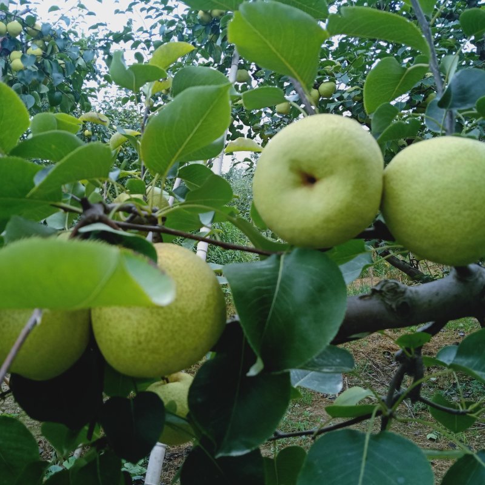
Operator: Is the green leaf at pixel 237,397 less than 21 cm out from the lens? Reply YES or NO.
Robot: NO
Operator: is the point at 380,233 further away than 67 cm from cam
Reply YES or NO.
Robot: NO
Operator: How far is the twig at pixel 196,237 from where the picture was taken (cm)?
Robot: 46.8 cm
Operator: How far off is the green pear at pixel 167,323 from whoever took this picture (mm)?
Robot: 417 mm
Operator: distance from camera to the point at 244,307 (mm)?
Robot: 417 mm
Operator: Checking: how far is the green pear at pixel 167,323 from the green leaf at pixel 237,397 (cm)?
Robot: 7.3 cm
